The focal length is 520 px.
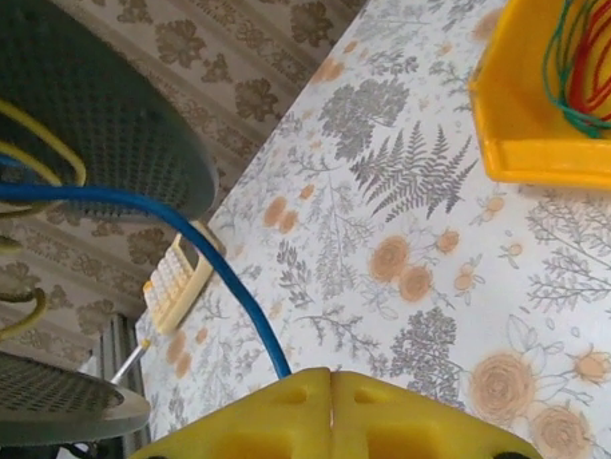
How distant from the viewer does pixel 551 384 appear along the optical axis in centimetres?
28.3

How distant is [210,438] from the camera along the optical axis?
0.070 meters

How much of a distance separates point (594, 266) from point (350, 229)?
229 millimetres

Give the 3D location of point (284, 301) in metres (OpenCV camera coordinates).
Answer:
(-0.020, 0.069, 0.514)

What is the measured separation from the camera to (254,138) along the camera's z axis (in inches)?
32.18

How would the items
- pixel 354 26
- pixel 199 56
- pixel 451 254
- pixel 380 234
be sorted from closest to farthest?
pixel 451 254 < pixel 380 234 < pixel 354 26 < pixel 199 56

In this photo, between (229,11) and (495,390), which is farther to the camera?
(229,11)

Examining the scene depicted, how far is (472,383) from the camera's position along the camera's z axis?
32.0 cm

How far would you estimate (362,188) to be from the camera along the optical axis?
50.1cm

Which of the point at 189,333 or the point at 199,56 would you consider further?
the point at 199,56

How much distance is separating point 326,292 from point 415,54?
0.271 meters

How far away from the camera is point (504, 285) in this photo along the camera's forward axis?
0.333 meters

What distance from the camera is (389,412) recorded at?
0.244 ft

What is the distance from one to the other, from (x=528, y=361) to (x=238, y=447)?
0.268 m

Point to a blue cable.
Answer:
[246, 296]

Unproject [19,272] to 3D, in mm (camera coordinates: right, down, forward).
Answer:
(-417, 62, 778)

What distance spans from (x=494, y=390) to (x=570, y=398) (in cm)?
4.5

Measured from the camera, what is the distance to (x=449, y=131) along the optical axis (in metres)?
0.441
